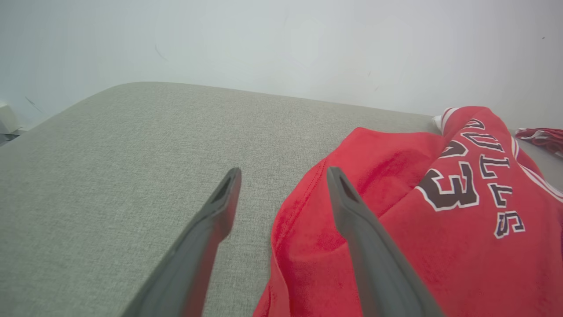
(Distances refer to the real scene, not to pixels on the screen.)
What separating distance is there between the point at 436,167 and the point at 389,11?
1.580 ft

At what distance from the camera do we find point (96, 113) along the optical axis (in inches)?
12.04

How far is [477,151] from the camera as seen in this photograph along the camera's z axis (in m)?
0.22

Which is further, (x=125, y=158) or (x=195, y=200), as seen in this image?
(x=125, y=158)

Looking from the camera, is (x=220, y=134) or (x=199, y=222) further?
(x=220, y=134)

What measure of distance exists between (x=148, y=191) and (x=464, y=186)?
294 mm

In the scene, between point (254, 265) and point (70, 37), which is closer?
point (254, 265)

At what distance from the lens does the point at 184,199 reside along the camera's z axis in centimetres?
19.4

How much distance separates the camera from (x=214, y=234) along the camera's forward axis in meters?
0.08

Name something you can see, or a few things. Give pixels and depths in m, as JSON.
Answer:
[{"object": "red cloth", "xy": [439, 229], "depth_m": 0.167}]

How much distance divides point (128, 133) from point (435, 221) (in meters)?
0.34

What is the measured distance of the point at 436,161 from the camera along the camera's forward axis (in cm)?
20.2

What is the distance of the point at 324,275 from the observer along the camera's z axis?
0.15 m

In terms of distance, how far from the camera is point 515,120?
62.4 centimetres

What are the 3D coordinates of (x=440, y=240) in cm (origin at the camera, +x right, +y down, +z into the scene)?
(12.5, 5.7, 16.4)

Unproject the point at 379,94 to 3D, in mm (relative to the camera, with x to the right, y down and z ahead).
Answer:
(274, -207, 596)

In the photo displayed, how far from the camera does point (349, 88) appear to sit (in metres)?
0.59

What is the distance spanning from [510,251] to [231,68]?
0.62 meters
